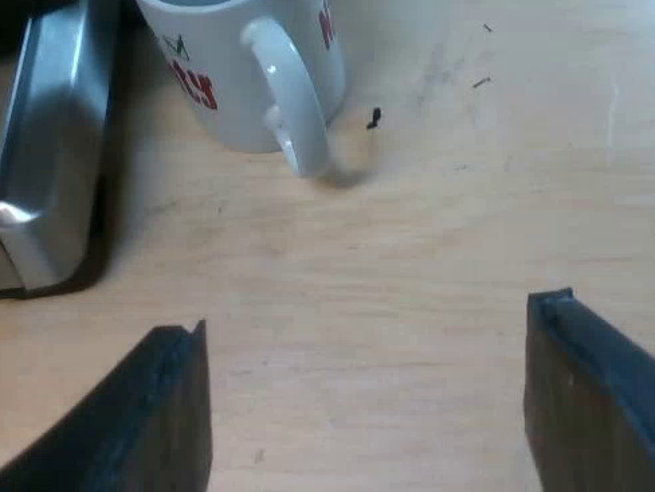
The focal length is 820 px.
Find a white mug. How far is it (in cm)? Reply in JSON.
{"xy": [238, 8], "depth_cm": 32.0}
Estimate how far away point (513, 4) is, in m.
0.425
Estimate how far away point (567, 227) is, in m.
0.346
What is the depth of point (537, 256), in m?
0.341
